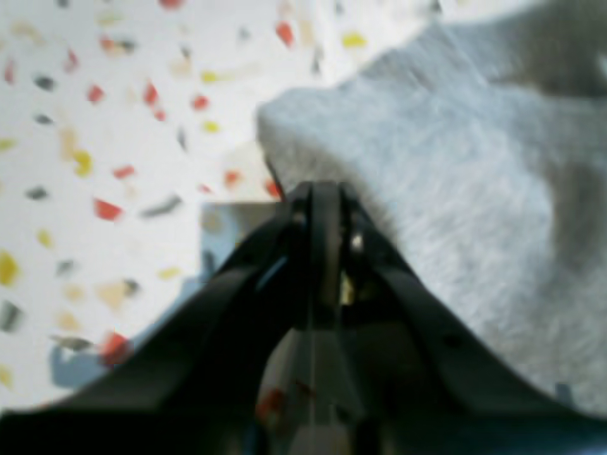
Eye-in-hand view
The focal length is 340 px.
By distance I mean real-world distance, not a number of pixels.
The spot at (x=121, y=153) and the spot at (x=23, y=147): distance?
5 cm.

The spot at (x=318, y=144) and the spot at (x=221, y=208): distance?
5 cm.

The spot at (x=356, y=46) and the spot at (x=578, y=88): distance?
9 cm.

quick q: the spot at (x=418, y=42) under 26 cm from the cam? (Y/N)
Y.

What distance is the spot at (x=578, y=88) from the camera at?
13 cm.

